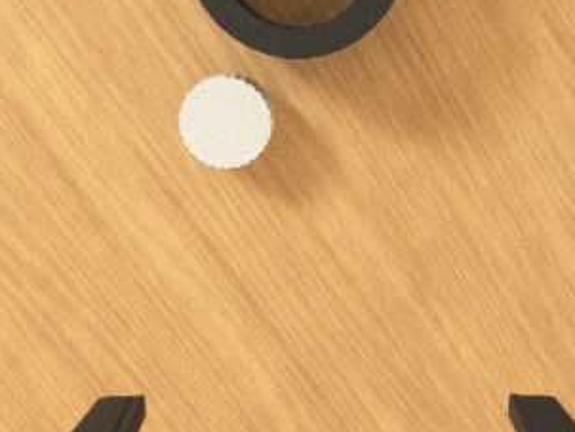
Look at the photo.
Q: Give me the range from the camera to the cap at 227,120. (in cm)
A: 41.0 cm
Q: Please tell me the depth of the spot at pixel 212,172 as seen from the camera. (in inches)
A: 17.4 in
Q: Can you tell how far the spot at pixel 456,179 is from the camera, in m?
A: 0.438 m
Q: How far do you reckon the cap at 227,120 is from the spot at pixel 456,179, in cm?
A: 13.0 cm
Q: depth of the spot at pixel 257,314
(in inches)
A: 18.2 in
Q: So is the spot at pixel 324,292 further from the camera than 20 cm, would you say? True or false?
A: true
